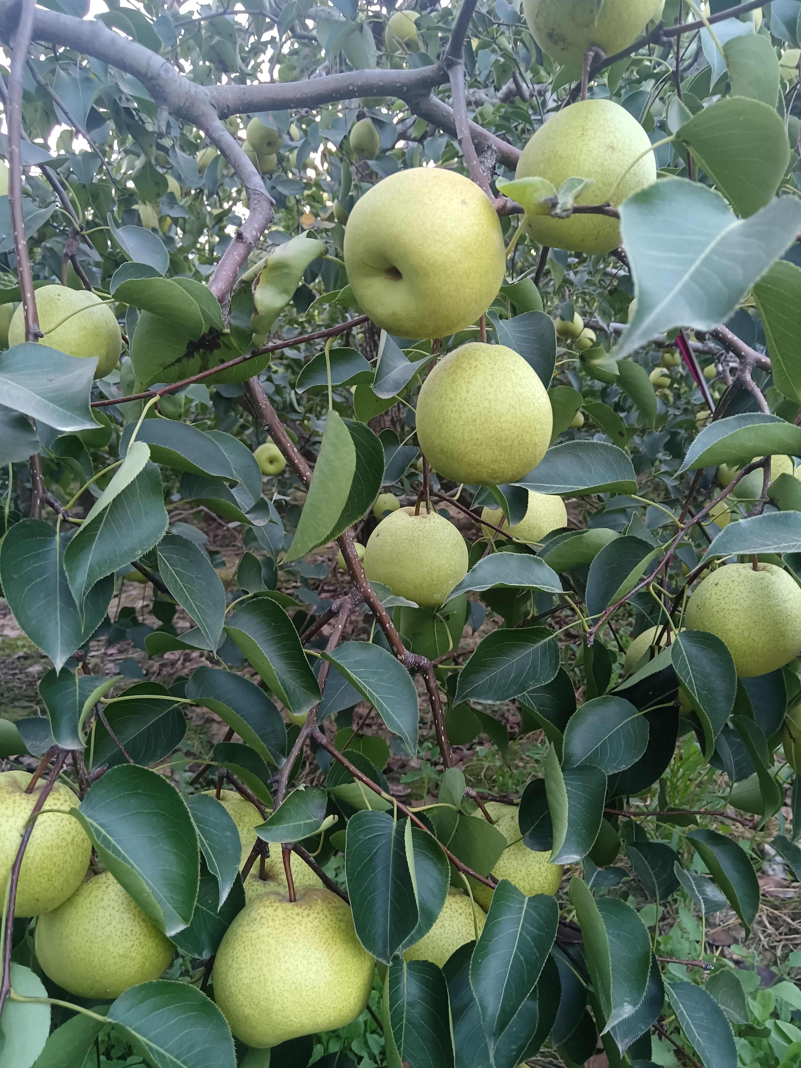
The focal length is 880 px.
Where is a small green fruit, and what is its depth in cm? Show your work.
Position in the image: (100, 941)
Endpoints: (36, 931), (173, 953)
Size in pixels = √((173 - 36)² + (953 - 931)²) = 139 px
Physical size ≈ 7.1 cm
Distance from the camera = focal length · physical size / size in pixels = 880 · 7.1 / 139 = 44.9 cm
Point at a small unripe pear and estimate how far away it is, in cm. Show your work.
Position in the image: (290, 969)
Endpoints: (229, 1020), (352, 920)
Size in pixels = √((352 - 229)² + (1020 - 920)²) = 159 px
Physical size ≈ 8.0 cm
Distance from the camera = focal length · physical size / size in pixels = 880 · 8.0 / 159 = 44.3 cm
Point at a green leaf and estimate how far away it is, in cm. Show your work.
Position in the image: (145, 843)
Endpoints: (111, 770), (186, 924)
Size in pixels = √((186 - 111)² + (924 - 770)²) = 171 px
Physical size ≈ 8.0 cm
Distance from the camera = focal length · physical size / size in pixels = 880 · 8.0 / 171 = 41.2 cm
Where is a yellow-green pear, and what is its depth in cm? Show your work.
Position in the image: (424, 252)
Endpoints: (422, 167), (426, 335)
Size in pixels = √((426 - 422)² + (335 - 167)²) = 168 px
Physical size ≈ 8.0 cm
Distance from the camera = focal length · physical size / size in pixels = 880 · 8.0 / 168 = 41.9 cm
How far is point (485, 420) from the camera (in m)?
0.48
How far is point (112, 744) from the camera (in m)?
0.52
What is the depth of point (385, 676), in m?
0.52
